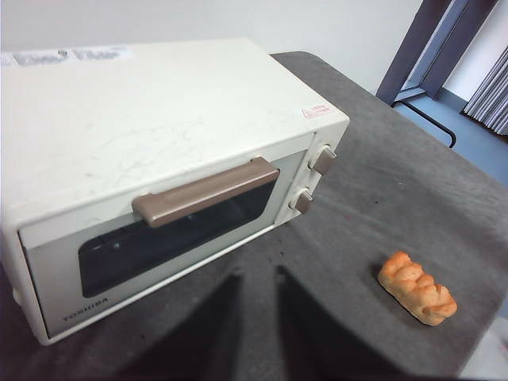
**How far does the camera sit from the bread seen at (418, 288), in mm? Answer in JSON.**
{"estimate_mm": 489}

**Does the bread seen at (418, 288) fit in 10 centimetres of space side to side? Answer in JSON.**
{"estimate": true}

